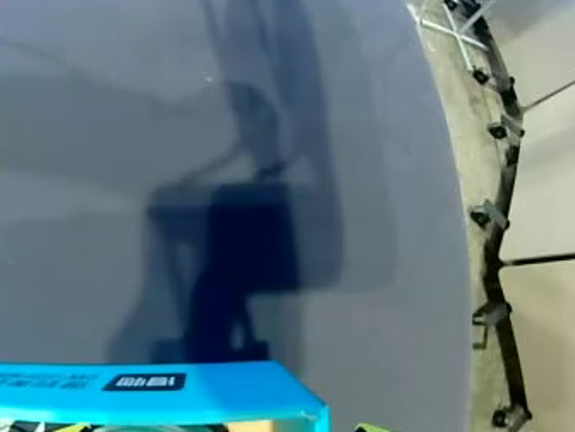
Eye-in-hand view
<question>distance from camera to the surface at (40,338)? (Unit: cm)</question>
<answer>~26.7 centimetres</answer>
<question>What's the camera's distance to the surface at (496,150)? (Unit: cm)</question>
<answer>~147.3 centimetres</answer>
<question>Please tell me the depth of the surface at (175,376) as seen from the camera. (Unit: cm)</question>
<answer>~24.1 centimetres</answer>
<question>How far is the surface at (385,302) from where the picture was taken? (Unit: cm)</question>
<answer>~35.0 centimetres</answer>
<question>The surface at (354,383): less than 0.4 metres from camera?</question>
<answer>yep</answer>
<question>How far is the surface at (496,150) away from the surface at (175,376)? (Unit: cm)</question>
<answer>~168.8 centimetres</answer>
